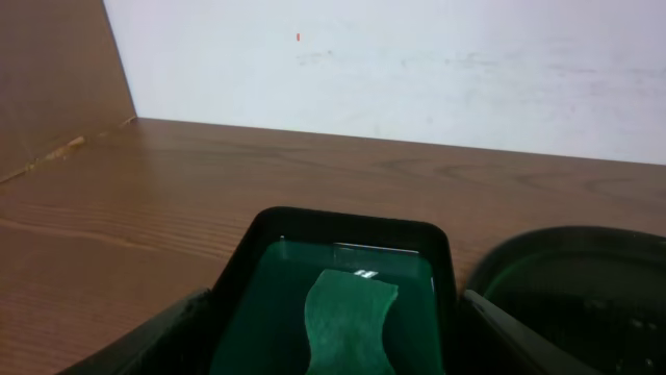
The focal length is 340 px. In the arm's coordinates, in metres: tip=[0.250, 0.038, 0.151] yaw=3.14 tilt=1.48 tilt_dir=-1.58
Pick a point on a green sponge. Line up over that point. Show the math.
Green sponge: pixel (350, 300)
Where the gripper would land: below the picture
Error right in the picture ≈ 0.016 m
Error up in the picture ≈ 0.115 m
Picture right, in the arm's axes = (cos(yaw), sin(yaw)) = (cos(3.14), sin(3.14)) = (-1.000, 0.002)
Picture up, in the arm's axes = (-sin(yaw), cos(yaw)) = (-0.002, -1.000)
Move = error right × picture right + error up × picture up = 0.016 × (-1.000, 0.002) + 0.115 × (-0.002, -1.000) = (-0.016, -0.115) m
Goal = tip + move = (0.250, 0.038) + (-0.016, -0.115) = (0.234, -0.077) m
Length of the move = √((-0.016)² + (-0.115)²) = 0.116 m
Already lined up (within 0.02 m)? 0.116 ≥ 0.02, so no
